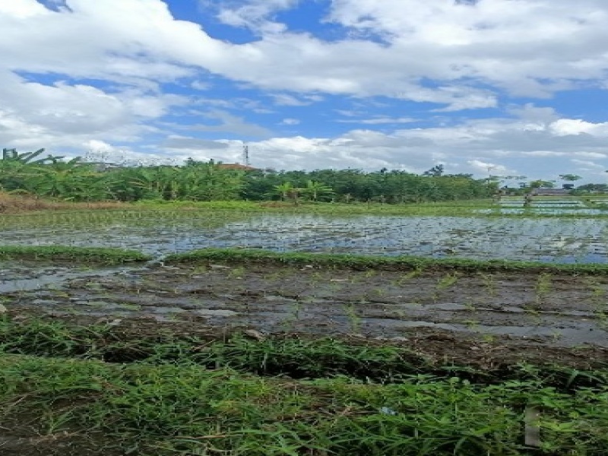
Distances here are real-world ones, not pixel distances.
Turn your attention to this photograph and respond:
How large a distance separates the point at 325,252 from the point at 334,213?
12924mm

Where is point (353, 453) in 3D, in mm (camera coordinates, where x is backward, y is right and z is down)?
(-2557, 209, 930)

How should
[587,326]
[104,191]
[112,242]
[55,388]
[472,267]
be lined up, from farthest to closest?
1. [104,191]
2. [112,242]
3. [472,267]
4. [587,326]
5. [55,388]

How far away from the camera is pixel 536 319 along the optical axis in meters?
5.62

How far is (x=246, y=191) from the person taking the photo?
36.3 metres

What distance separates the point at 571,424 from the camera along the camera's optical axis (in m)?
2.58

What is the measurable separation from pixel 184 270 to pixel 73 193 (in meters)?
23.4

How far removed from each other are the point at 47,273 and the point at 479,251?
733 centimetres

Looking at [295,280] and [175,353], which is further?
[295,280]

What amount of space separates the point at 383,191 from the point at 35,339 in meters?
34.1

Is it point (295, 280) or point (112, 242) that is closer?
point (295, 280)

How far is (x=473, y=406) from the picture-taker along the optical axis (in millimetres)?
2911

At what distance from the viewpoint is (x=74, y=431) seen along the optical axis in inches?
112

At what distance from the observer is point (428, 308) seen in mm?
6194

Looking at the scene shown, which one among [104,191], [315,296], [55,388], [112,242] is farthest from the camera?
[104,191]

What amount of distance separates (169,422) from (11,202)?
23648 millimetres

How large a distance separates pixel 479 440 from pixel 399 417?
37 cm

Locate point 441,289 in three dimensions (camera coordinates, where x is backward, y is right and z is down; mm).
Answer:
(-7244, 1632, 720)

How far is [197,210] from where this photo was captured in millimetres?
25179

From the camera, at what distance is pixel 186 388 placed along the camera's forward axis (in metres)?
3.19

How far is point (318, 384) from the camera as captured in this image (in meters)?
3.32

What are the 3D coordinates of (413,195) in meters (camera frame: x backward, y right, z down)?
(-38.78, 6.96, -2.03)

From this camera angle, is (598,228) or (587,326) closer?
(587,326)
